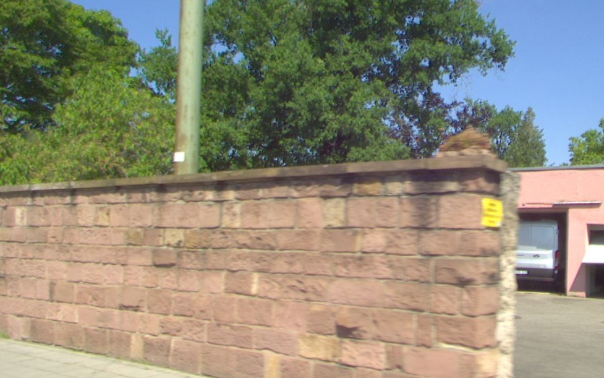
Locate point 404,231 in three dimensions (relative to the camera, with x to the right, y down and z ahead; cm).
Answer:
(82, 32, 477)

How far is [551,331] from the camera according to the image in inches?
408

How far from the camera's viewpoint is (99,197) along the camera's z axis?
7558 mm

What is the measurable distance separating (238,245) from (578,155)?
77.5 metres

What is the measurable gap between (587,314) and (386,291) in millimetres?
11104

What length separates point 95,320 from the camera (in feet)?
24.5

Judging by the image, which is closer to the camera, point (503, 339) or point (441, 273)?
point (441, 273)

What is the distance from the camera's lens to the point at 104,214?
24.6 ft

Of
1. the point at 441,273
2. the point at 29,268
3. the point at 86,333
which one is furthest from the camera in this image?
the point at 29,268

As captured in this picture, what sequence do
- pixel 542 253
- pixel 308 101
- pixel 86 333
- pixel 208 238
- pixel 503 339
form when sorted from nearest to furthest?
pixel 208 238 → pixel 86 333 → pixel 503 339 → pixel 542 253 → pixel 308 101

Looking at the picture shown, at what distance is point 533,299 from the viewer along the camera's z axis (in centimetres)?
1790

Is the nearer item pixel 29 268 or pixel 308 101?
pixel 29 268

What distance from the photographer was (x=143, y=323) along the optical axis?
686cm

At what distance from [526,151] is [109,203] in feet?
150

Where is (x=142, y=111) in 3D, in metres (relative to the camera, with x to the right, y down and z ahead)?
(-2.61, -1.23, 10.90)

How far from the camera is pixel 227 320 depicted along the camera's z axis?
600 cm

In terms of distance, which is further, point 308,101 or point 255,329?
point 308,101

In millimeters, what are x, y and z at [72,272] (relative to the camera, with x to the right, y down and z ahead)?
(-2701, 977, 7825)

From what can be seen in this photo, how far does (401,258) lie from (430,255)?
0.27 metres

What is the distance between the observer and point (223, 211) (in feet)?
20.0

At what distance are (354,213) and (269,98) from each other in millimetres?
20206

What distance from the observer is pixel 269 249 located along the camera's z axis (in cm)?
570

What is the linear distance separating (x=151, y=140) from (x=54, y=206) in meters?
3.09
